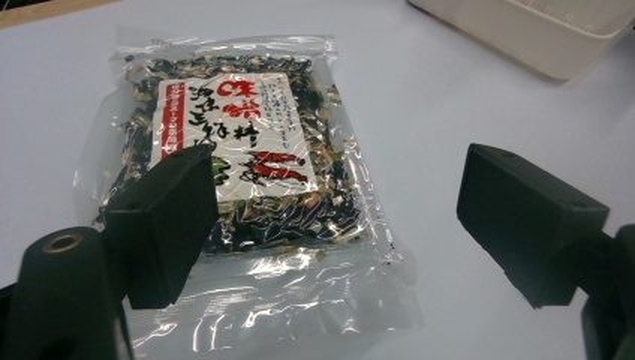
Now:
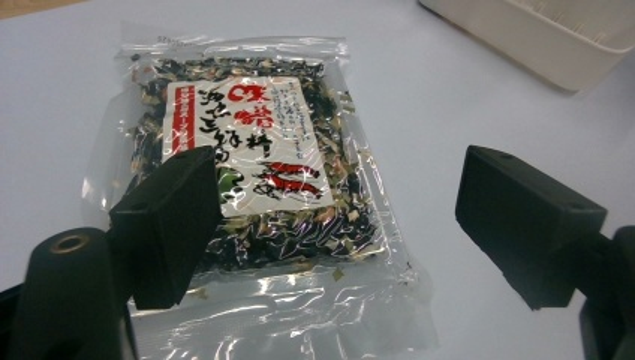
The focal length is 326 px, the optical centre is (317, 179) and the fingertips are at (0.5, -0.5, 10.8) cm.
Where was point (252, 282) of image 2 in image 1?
[236, 263]
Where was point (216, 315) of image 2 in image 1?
[200, 294]
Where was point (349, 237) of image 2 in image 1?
[333, 221]
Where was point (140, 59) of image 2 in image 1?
[133, 59]
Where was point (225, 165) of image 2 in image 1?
[213, 154]
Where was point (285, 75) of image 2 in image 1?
[273, 71]
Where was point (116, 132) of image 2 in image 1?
[108, 127]
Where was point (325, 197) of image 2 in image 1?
[310, 183]
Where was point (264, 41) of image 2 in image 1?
[254, 40]
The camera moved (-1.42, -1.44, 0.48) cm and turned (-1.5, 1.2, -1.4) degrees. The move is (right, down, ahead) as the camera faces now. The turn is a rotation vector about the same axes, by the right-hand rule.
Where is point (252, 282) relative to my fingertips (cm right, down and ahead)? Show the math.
Match in image 1: (236, 263)
Lens distortion: small
With the camera's turn undone = (236, 263) rotated by (1.5, -1.2, 1.4) degrees = (227, 252)
Disparity in y = 252 − 282 = -30 px
Pixels from centre = 252 − 179 = 73 px
Depth = (focal length × move down − pixels from centre × move ahead) ÷ disparity = (326 × (-1.44) − 73 × 0.48) ÷ (-30) = (-469.44 − 35.04) ÷ (-30) = -504.48 ÷ (-30) = 16.8 cm
Right of the camera = (x − centre x) × depth ÷ focal length = (252 − 317) × 16.8 ÷ 326 = -3.3 cm
Down from the camera = (y − centre y) × depth ÷ focal length = (282 − 179) × 16.8 ÷ 326 = 5.3 cm
From the fingertips = (right, down, depth) − fingertips = (-3.3, 5.3, 16.8) − (0.5, -0.5, 10.8) = (-3.8, 5.8, 6.0) cm
Between the fingers? no
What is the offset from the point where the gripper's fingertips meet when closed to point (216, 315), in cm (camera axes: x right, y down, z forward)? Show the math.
Match in image 1: (200, 294)
Lens distortion: small
With the camera's turn undone = (200, 294) rotated by (1.5, -1.2, 1.4) degrees = (191, 282)
Disparity in y = 282 − 315 = -33 px
Pixels from centre = 282 − 179 = 103 px
Depth = (focal length × move down − pixels from centre × move ahead) ÷ disparity = (326 × (-1.44) − 103 × 0.48) ÷ (-33) = (-469.44 − 49.44) ÷ (-33) = -518.88 ÷ (-33) = 15.7 cm
Right of the camera = (x − centre x) × depth ÷ focal length = (216 − 317) × 15.7 ÷ 326 = -4.9 cm
Down from the camera = (y − centre y) × depth ÷ focal length = (315 − 179) × 15.7 ÷ 326 = 6.5 cm
From the fingertips = (right, down, depth) − fingertips = (-4.9, 6.5, 15.7) − (0.5, -0.5, 10.8) = (-5.4, 7.0, 4.9) cm
Between the fingers? no
